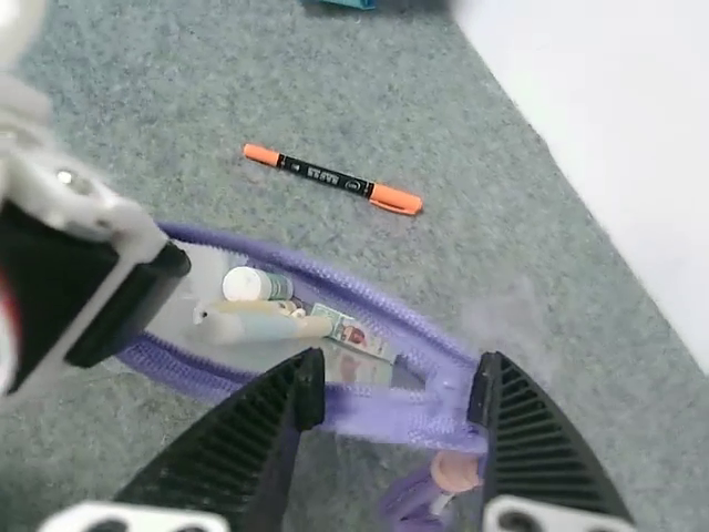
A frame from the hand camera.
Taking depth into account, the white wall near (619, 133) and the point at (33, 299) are 17.7 inches apart.
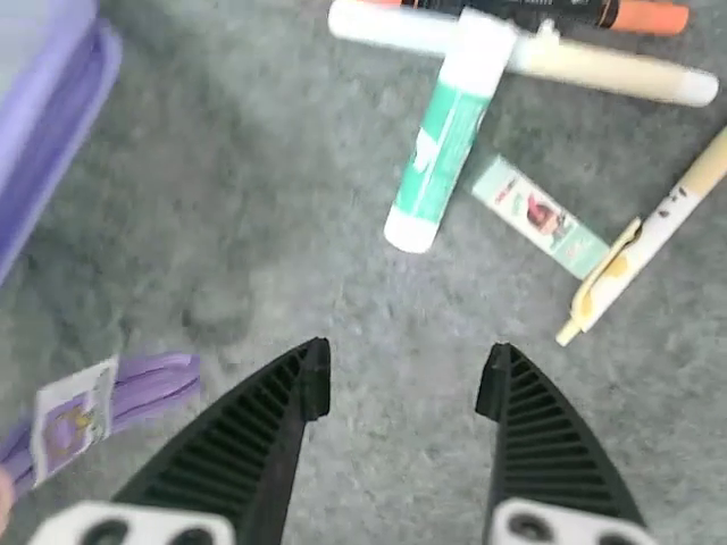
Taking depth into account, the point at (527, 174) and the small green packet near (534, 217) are 0.8 inches apart.
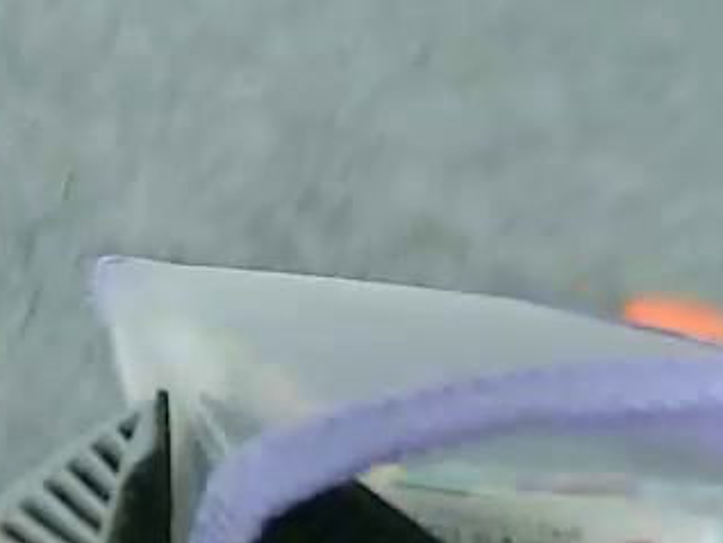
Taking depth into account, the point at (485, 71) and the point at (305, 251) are 4.5 inches apart.
